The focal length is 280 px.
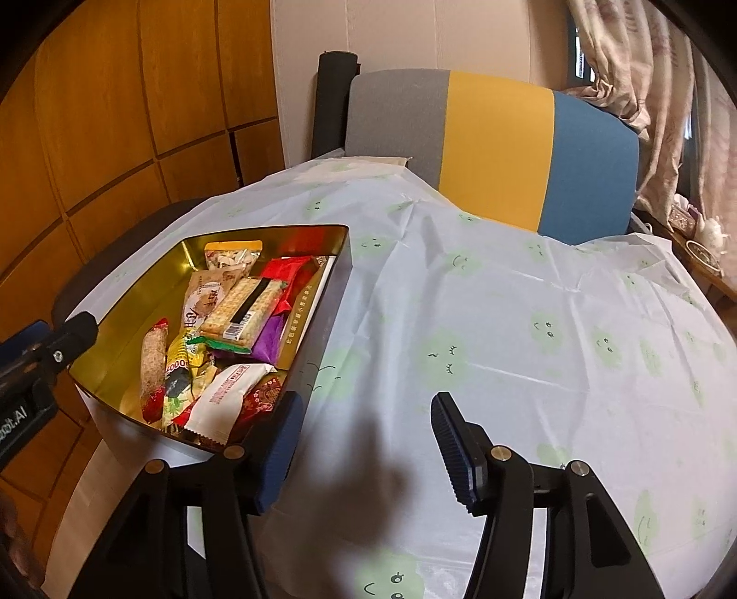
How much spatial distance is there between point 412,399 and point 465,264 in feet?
0.683

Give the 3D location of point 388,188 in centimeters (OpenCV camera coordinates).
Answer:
(4.5, -26.9, 52.8)

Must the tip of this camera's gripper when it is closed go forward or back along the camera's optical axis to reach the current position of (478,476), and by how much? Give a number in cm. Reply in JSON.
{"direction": "back", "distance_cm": 6.2}

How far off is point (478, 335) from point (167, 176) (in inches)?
42.64

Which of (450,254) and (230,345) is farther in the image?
(450,254)

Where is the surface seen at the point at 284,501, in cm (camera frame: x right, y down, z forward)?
(-5.6, 12.2, 15.9)

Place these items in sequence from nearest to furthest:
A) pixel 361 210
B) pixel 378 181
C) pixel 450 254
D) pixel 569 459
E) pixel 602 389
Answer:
pixel 569 459 → pixel 602 389 → pixel 450 254 → pixel 361 210 → pixel 378 181

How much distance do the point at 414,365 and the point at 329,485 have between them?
12.1 cm

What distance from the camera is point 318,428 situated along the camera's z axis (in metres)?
0.200

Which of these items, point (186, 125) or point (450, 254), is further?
point (186, 125)

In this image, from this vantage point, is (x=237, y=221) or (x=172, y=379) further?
(x=237, y=221)

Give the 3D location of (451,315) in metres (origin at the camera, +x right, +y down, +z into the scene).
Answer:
(0.086, -0.006, 0.280)

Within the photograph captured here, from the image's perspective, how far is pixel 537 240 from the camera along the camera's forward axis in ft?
1.319

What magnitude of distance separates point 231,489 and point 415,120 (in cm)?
106.3

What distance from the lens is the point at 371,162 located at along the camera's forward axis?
30.82 inches

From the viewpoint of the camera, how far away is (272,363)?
0.217m

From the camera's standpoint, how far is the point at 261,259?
0.368 m

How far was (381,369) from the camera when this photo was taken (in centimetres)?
23.7

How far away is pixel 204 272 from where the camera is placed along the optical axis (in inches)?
11.12

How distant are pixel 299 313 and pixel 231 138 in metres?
1.159

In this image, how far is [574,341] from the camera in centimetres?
25.4

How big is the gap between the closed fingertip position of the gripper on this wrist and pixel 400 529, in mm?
99

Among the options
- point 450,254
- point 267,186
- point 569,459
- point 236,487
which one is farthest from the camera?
point 267,186

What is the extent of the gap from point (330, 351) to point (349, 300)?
2.81 inches

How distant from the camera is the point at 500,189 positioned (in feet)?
2.673

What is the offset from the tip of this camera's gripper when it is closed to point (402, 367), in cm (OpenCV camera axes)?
(2.9, 0.2, 10.8)

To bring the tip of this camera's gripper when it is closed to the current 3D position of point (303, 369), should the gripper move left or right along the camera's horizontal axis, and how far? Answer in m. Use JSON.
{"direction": "left", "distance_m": 0.046}
